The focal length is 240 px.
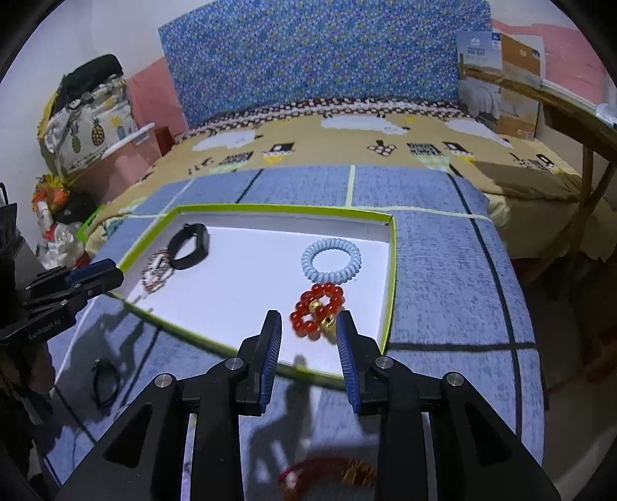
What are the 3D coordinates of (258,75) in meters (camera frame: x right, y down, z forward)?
(-0.266, -1.019, 1.009)

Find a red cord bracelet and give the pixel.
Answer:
(328, 471)

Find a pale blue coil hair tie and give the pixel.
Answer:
(332, 260)

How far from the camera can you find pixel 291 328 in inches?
6.94

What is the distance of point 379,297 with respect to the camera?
0.608 ft

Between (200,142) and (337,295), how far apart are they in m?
1.055

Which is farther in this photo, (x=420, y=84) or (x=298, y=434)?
(x=420, y=84)

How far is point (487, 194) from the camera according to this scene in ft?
1.258

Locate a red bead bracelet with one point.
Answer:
[318, 312]

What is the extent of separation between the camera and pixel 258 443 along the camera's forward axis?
4.65 inches

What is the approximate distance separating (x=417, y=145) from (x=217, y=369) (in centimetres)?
72.5

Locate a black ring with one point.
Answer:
[104,382]

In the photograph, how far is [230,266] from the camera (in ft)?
0.767

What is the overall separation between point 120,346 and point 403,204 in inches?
14.01

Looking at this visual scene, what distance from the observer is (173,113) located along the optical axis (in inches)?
45.17

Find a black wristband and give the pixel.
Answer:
(189, 247)

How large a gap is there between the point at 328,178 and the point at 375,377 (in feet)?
0.991

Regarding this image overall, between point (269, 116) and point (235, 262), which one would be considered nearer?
point (235, 262)

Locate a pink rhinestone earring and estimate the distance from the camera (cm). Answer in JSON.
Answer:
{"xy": [156, 274], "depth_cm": 22.3}

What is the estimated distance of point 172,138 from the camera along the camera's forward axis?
118.5 cm

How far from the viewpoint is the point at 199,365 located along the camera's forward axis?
0.161m

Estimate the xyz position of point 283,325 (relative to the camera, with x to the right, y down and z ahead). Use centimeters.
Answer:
(-1.8, 5.2, 18.0)

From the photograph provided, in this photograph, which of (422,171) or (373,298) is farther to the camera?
(422,171)
